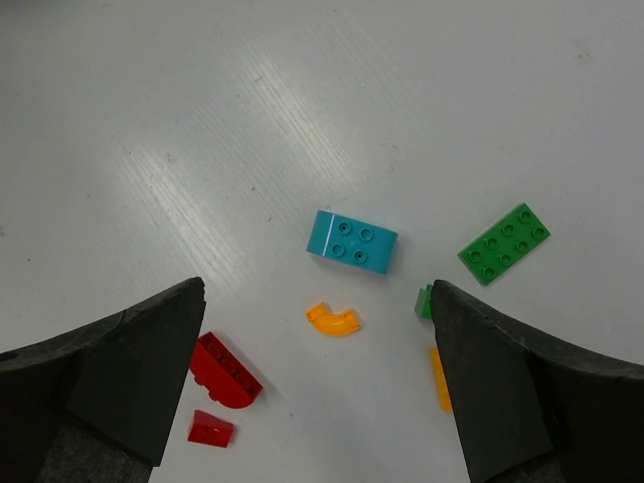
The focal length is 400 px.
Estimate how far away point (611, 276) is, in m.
0.30
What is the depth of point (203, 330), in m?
0.32
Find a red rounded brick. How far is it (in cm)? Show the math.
Pixel: (225, 370)
Opposite edges: (206, 388), (237, 359)
Size in pixels = sqrt((237 - 206)^2 + (388 - 359)^2) = 42 px
Actual size: about 3.1 cm
Distance from the camera = focal length * actual size / size in pixels = 400 * 3.1 / 42 = 29.5 cm
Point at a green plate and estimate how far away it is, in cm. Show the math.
Pixel: (504, 244)
Opposite edges: (471, 271), (538, 217)
Size in pixels = sqrt((538 - 471)^2 + (271 - 217)^2) = 86 px
Actual size: about 6.5 cm
Distance from the camera = focal length * actual size / size in pixels = 400 * 6.5 / 86 = 30.2 cm
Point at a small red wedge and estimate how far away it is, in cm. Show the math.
Pixel: (210, 430)
Opposite edges: (193, 425), (233, 436)
Size in pixels = sqrt((233 - 193)^2 + (436 - 425)^2) = 41 px
Actual size: about 3.3 cm
Distance from the camera = focal length * actual size / size in pixels = 400 * 3.3 / 41 = 32.2 cm
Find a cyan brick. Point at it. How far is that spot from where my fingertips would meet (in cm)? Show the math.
Where the fingertips would meet: pixel (315, 288), depth: about 14.9 cm
Cyan brick: pixel (352, 242), depth: about 27.7 cm
Forward = object depth - fingertip depth = 27.7 - 14.9 = 12.8 cm
Right of the fingertips: about 2.1 cm
Down from the fingertips: about -1.7 cm
Straight-line distance = sqrt(forward^2 + right^2 + down^2) = sqrt(12.8^2 + 2.1^2 + (-1.7)^2) = 13.1 cm
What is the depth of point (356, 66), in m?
0.32
